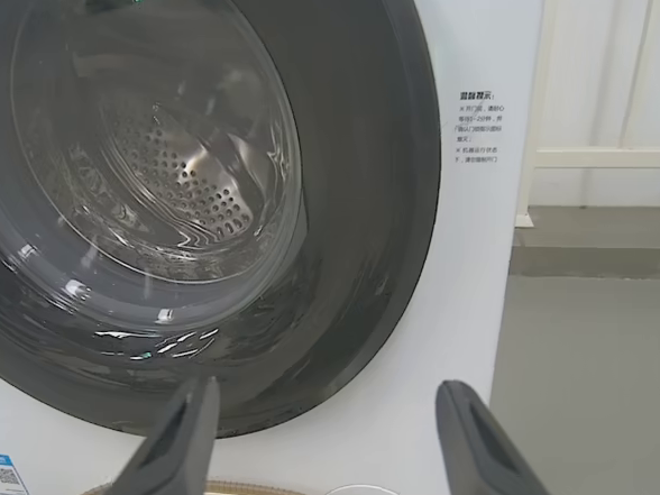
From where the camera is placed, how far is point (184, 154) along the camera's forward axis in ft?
1.529

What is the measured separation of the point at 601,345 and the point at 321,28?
825mm

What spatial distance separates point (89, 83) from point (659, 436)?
797 mm

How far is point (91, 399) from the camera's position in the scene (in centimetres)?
47.5

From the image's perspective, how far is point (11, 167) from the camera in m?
0.474

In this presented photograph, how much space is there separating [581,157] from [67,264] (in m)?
1.071

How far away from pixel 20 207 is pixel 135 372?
0.178 m

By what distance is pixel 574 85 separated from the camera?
1.193 meters

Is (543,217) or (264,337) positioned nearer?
(264,337)

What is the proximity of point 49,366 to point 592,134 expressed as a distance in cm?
115.1

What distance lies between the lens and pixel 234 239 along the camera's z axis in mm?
481

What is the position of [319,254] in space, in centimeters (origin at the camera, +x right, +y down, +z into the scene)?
(-0.9, 0.5, 39.2)

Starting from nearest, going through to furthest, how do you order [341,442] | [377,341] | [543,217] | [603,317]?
1. [377,341]
2. [341,442]
3. [603,317]
4. [543,217]

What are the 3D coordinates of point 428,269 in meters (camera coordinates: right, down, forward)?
(0.071, 0.017, 0.418)

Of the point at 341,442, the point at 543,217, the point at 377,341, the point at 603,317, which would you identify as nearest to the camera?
the point at 377,341

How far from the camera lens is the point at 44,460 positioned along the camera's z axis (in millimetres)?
569

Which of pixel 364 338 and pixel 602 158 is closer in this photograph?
pixel 364 338

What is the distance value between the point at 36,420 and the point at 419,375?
391 millimetres

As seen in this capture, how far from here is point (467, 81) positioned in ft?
1.181

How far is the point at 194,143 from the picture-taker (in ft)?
1.509

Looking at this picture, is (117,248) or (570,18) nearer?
(117,248)

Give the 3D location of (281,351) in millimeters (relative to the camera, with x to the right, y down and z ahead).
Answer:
(-39, 80, 422)

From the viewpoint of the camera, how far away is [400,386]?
46.5 centimetres
